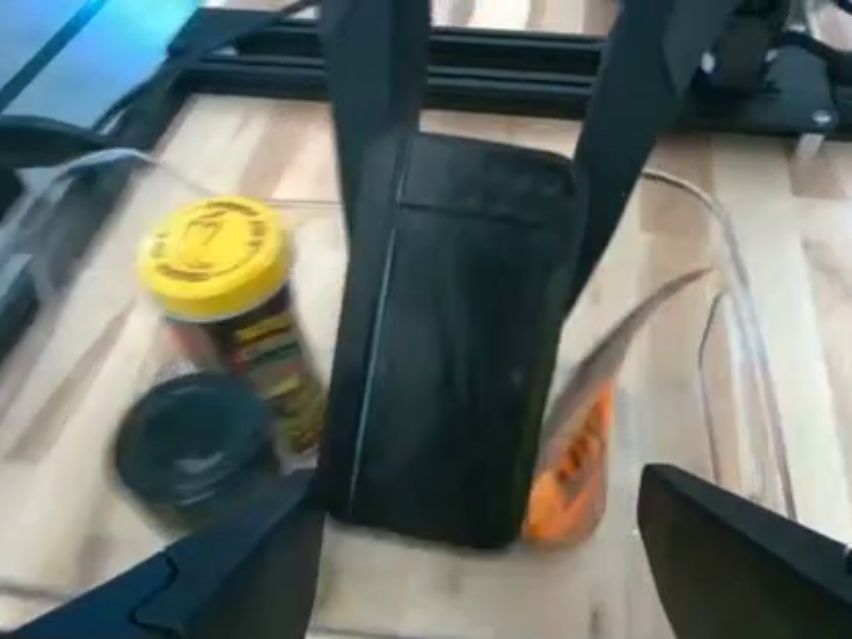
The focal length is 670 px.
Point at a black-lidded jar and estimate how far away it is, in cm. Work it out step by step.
Location: (193, 443)
Opposite edges: (136, 500), (259, 395)
Apparent size = √((259 - 136)² + (500 - 395)²) = 162 px
Real size ≈ 4.2 cm
Depth = focal length × real size / apparent size = 670 × 4.2 / 162 = 17.4 cm
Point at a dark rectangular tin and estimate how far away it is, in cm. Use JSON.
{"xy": [459, 351], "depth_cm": 8.8}
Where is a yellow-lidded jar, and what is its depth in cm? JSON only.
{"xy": [228, 287], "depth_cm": 20.9}
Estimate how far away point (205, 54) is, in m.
0.466
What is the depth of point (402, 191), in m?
0.088
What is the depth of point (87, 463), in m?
0.299
